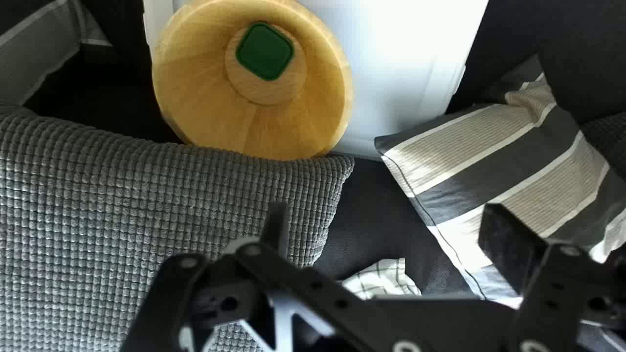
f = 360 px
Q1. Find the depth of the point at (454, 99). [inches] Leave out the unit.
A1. 31.1

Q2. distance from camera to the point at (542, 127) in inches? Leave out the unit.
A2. 25.9

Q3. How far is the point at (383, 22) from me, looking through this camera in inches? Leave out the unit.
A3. 23.9

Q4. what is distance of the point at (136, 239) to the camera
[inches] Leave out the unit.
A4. 20.6

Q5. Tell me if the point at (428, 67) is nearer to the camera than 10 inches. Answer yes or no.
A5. No.

